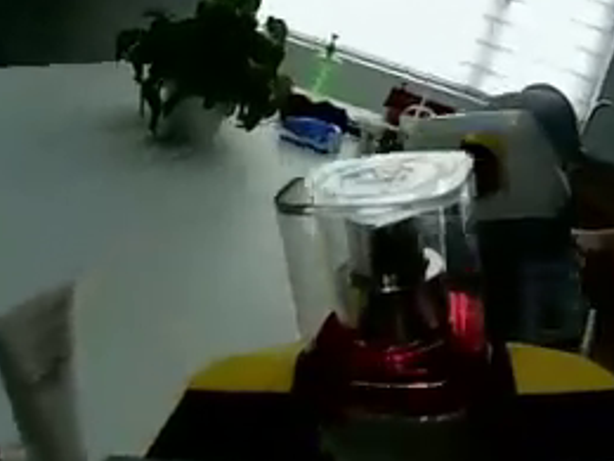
### What distance is the point at (294, 55) from the camera at in meters?
2.46

### How much more distant than the point at (140, 384) is the point at (379, 24) in meters?
1.86

### Give me the depth of the point at (161, 254). I need it in meters.
0.64

